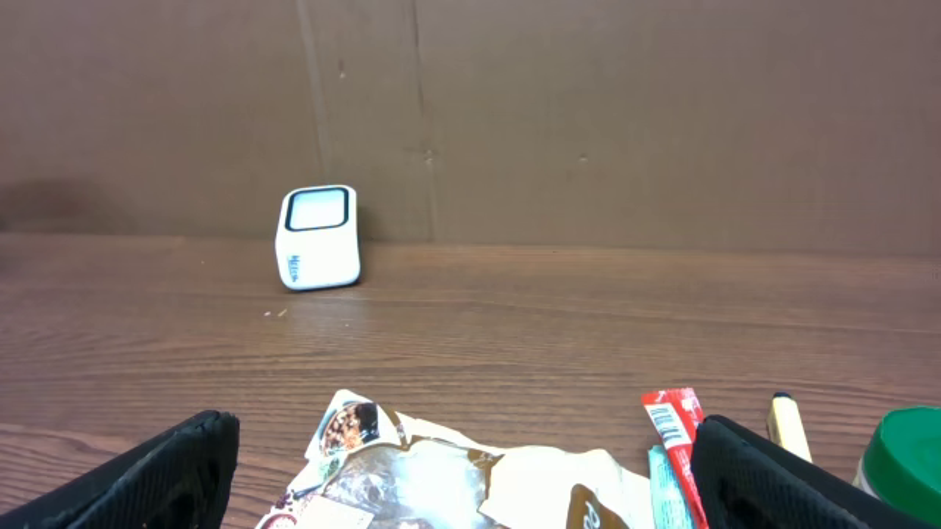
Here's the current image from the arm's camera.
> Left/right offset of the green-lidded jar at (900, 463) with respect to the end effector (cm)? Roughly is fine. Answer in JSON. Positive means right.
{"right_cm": 18}
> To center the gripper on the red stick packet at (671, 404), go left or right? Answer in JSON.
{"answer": "right"}
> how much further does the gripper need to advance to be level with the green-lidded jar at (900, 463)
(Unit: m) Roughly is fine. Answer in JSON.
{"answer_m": 0.08}
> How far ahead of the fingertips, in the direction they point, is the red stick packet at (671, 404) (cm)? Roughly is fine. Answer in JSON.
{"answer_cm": 16}
